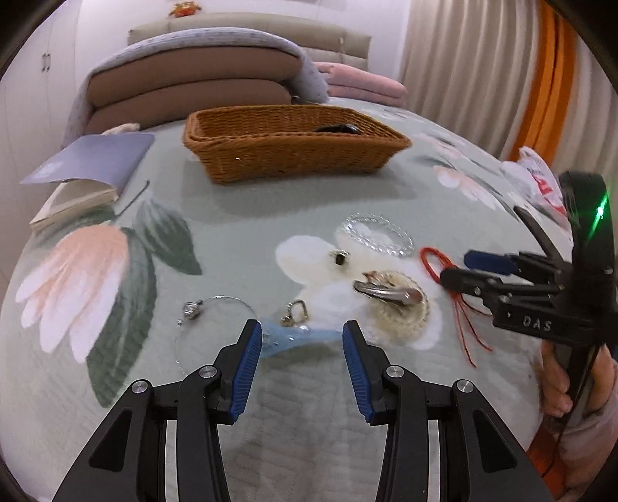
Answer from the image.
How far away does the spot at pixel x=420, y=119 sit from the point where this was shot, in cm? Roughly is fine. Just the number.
108
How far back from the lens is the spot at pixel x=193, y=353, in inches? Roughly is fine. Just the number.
5
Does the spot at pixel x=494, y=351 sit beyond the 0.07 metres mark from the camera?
yes
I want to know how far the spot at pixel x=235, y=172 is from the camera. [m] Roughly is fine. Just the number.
0.25
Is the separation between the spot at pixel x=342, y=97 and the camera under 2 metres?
yes
